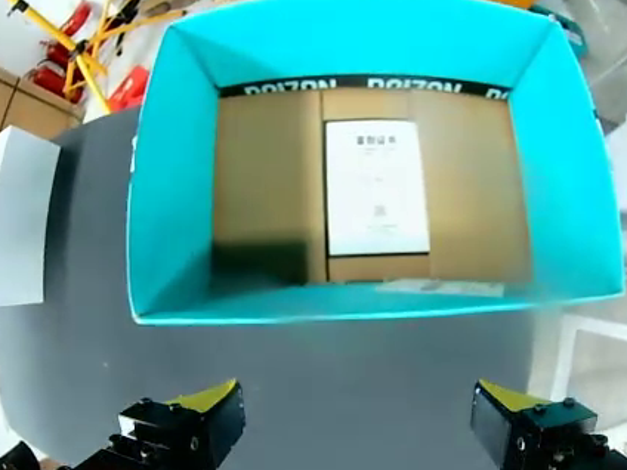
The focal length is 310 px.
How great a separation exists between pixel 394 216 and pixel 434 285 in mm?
93

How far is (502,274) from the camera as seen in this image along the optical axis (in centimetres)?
31.6

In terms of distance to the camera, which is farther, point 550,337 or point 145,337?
point 145,337

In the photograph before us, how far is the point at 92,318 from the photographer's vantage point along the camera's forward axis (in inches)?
15.43

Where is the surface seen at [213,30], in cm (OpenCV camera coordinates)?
(-11.2, -21.8, 26.8)

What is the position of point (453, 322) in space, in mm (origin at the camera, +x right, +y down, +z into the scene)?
(158, 98, 321)

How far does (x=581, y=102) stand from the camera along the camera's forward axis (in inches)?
7.68

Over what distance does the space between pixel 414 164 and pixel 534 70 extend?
195 millimetres

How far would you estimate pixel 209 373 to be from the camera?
0.35 m

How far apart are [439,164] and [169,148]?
296 mm

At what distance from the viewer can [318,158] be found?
366 mm

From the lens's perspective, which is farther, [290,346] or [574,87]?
[290,346]

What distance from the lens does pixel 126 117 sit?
0.43m

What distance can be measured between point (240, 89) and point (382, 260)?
11.08 inches

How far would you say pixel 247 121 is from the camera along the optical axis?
15.09 inches

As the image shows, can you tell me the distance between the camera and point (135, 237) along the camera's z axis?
0.22m

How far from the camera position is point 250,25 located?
267 millimetres

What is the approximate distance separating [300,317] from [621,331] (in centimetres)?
49.4

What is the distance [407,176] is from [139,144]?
0.926 feet

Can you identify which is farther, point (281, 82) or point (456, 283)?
point (281, 82)

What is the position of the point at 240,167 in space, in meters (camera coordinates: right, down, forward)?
(-0.091, -0.084, 0.376)
